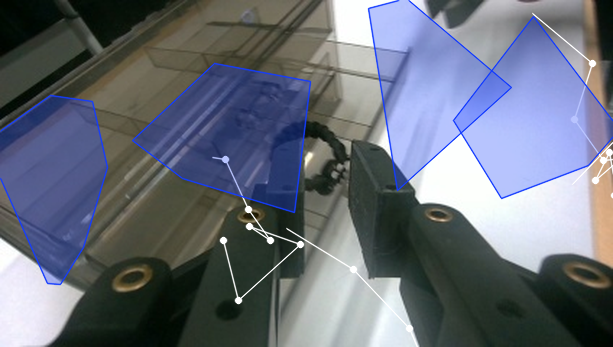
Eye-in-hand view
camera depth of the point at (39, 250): 4.5 in
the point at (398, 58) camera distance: 9.3 in
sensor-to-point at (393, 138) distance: 10.4 in
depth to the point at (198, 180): 6.2 in
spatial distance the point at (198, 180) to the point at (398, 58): 6.8 in
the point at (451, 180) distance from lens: 9.0 in
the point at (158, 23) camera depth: 10.0 in
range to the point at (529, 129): 9.7 in
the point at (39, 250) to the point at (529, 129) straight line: 12.2 in
